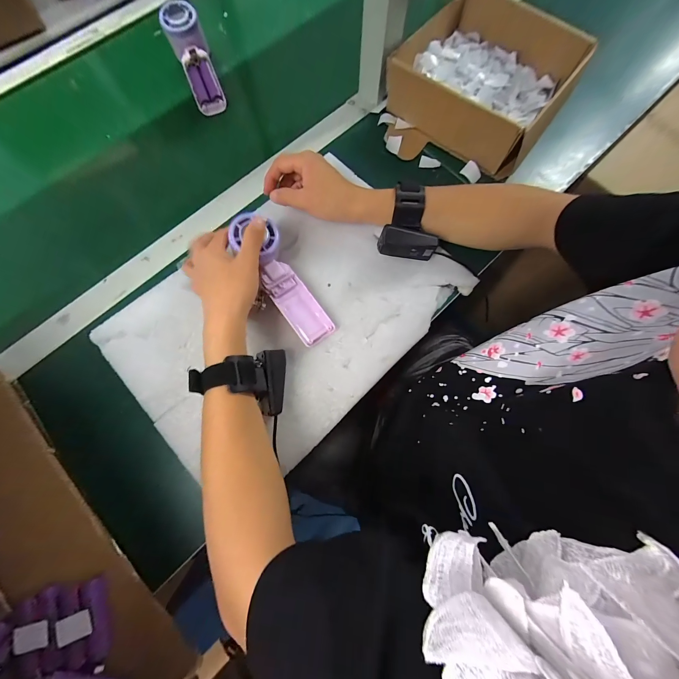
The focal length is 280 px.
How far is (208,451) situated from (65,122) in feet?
2.220

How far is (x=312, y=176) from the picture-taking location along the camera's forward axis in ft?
1.111

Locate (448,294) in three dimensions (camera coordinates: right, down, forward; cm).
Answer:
(14.0, -5.8, 36.8)

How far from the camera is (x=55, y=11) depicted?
474mm

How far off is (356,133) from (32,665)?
0.712 meters

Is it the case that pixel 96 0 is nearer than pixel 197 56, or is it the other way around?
pixel 197 56

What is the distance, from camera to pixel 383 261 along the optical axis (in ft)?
1.244

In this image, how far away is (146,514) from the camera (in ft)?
1.138

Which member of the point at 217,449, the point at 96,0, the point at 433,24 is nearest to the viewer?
the point at 217,449

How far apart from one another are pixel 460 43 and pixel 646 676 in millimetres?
681

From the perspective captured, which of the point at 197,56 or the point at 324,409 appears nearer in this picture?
the point at 324,409

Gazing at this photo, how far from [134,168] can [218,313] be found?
0.564 m

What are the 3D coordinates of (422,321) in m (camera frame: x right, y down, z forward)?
(0.103, -0.023, 0.355)

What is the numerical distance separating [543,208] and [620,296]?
0.152m

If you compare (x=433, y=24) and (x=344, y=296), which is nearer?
(x=344, y=296)

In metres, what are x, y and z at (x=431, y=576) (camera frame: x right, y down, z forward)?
(0.043, 0.112, 0.135)

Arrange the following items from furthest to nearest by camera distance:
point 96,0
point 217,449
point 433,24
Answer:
point 96,0 → point 433,24 → point 217,449

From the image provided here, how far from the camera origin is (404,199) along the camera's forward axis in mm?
338

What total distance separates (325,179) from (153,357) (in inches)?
11.63

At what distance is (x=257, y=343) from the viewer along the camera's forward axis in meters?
0.342

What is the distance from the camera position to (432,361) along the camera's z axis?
19.88 inches

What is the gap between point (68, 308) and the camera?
36.5cm

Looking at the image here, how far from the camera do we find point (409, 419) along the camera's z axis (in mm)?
353
